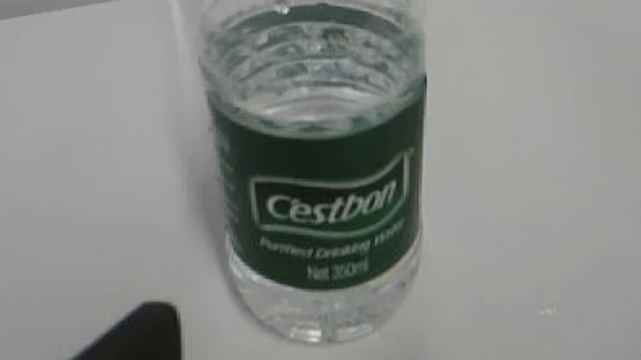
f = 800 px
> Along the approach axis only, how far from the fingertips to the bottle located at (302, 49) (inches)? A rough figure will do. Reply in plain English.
About 3 inches, forward only.
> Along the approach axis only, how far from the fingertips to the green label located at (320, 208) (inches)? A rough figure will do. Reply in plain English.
About 3 inches, forward only.
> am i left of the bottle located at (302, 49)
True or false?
False
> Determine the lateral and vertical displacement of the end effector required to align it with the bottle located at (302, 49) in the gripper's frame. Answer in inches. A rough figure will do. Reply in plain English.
Go 1 inch left and 1 inch up.
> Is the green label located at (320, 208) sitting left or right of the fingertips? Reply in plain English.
That's left.
